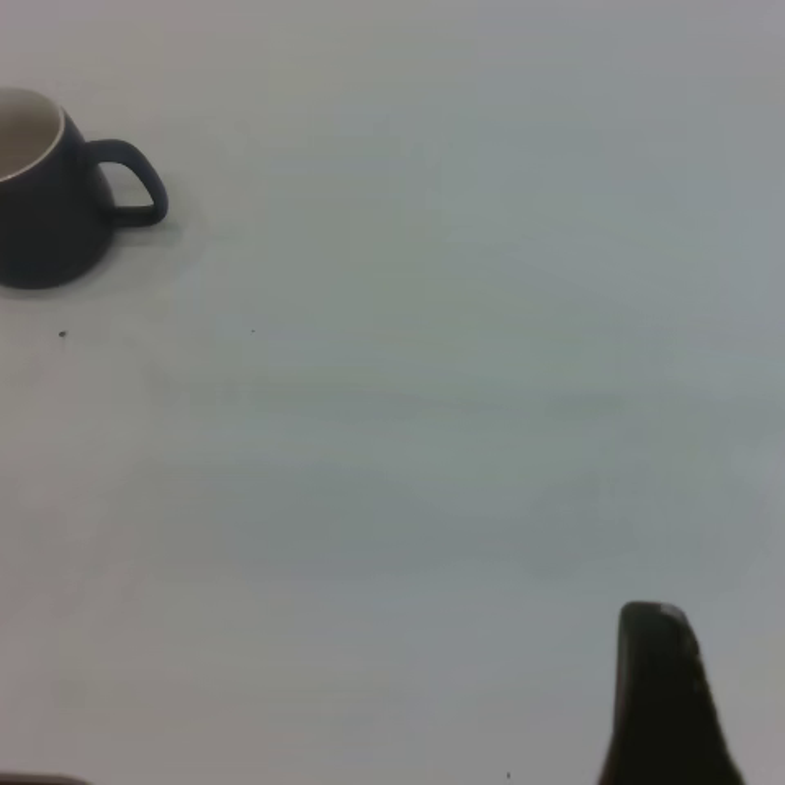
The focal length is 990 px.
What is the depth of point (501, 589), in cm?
49.4
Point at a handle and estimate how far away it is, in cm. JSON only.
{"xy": [108, 151], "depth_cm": 56.4}
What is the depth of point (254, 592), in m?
0.493
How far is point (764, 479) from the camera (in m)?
0.526
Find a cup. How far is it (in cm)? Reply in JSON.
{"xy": [36, 213], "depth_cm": 54.1}
